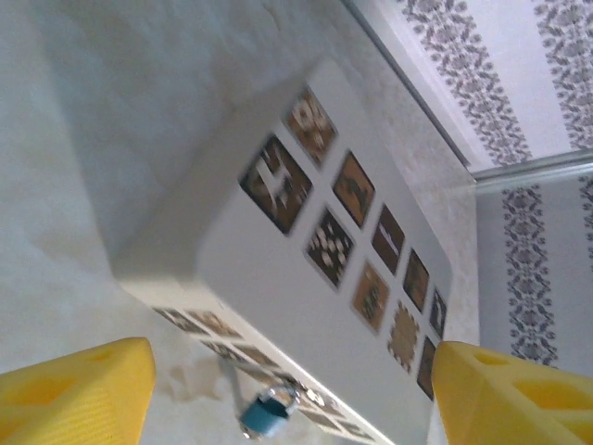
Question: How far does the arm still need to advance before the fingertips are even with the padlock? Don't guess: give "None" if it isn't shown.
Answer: 8.3 centimeters more.

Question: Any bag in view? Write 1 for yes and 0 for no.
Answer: 0

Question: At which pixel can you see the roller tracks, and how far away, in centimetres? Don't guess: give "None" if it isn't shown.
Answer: None

